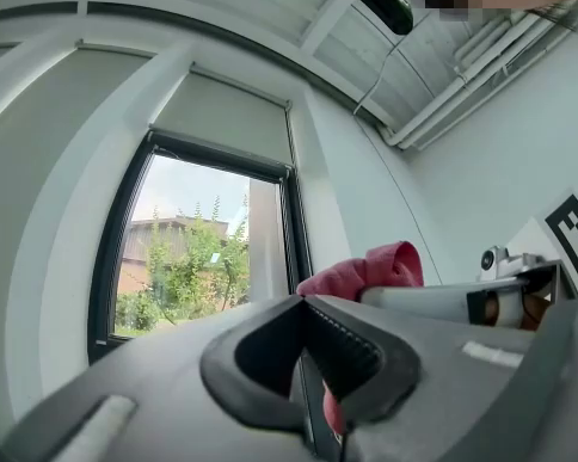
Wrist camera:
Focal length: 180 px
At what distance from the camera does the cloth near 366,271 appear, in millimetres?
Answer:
118 millimetres
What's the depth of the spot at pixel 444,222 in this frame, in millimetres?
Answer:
1396 millimetres
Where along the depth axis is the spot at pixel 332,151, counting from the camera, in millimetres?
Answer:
822 millimetres
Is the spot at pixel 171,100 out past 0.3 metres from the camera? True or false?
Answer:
True
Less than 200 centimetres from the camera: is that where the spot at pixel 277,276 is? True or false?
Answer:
True
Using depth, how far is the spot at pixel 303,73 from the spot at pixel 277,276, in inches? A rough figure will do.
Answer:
57 inches
